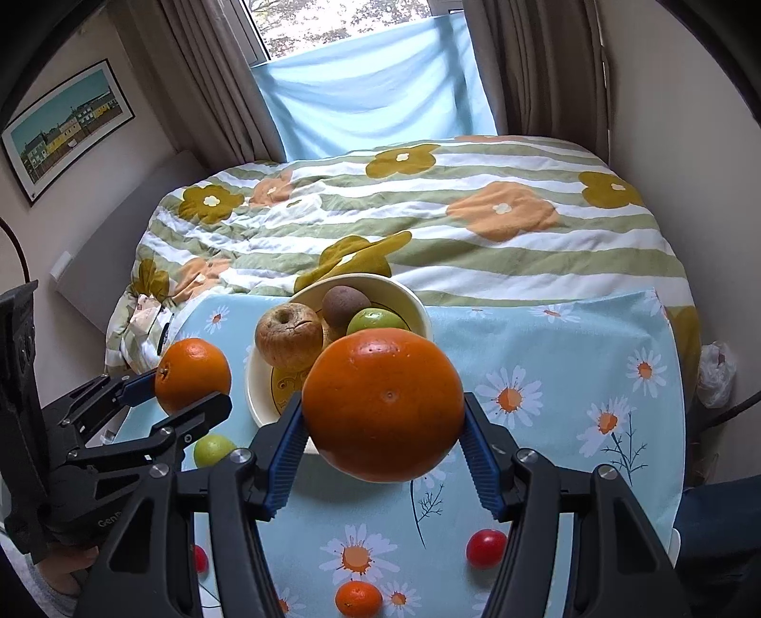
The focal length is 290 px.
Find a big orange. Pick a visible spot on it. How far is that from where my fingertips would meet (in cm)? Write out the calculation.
Where the fingertips would meet: pixel (383, 405), depth ≈ 12.9 cm
Big orange: pixel (381, 395), depth ≈ 9.0 cm
Forward = object depth − fingertip depth = 9.0 − 12.9 = -3.9 cm
Right of the fingertips ≈ -0.1 cm
Down from the fingertips ≈ -1.4 cm
Total distance = √(forward² + right² + down²) = √((-3.9)² + (-0.1)² + (-1.4)²) = 4.1 cm
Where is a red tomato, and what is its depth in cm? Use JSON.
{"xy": [487, 545], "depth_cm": 14.9}
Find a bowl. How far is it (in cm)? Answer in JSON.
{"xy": [270, 387], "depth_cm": 29.8}
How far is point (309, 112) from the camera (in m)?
1.20
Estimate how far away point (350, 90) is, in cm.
108.0
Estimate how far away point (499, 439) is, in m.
0.08
